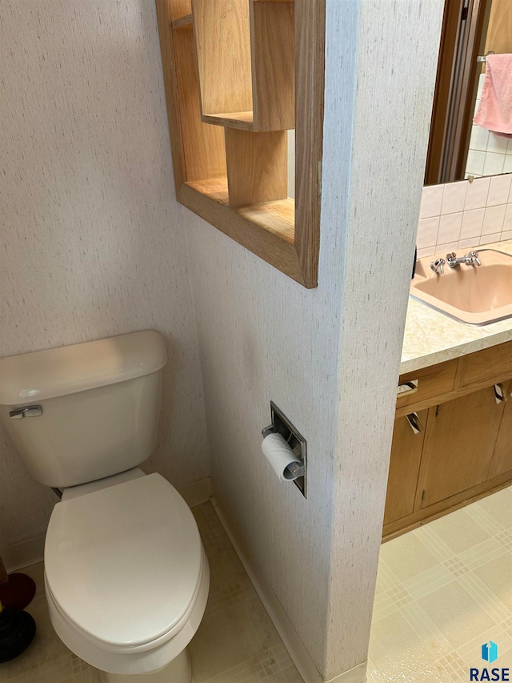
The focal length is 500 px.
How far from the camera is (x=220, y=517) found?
189 cm

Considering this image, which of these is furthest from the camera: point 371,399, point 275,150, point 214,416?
point 214,416

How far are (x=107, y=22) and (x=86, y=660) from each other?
1.48 m

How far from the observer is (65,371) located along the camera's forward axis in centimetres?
136

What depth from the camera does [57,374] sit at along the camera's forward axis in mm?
1347

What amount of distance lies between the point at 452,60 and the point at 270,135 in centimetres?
90

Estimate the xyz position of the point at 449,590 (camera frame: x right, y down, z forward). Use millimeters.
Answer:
(618, 796, 1595)

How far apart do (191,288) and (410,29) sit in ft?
3.41

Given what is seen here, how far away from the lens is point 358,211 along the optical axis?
71 centimetres

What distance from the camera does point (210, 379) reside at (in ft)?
5.38

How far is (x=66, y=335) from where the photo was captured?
146 cm

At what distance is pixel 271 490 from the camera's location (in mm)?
1300

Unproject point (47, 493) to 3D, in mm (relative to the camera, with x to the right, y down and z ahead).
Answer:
(-689, 503, 1648)

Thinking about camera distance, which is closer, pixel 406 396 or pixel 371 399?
pixel 371 399

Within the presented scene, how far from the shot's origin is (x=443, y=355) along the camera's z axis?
1.25 m

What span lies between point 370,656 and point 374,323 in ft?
3.67

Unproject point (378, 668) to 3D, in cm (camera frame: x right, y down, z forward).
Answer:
(34, 92, 140)

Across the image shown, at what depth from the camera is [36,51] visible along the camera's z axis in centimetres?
116

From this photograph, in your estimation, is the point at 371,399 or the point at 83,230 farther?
the point at 83,230

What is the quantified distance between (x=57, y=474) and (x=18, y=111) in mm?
972

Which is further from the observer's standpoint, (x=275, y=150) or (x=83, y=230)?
(x=83, y=230)

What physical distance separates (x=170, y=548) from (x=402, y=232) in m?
0.95

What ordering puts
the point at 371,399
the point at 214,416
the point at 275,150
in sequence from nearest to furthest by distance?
the point at 371,399, the point at 275,150, the point at 214,416
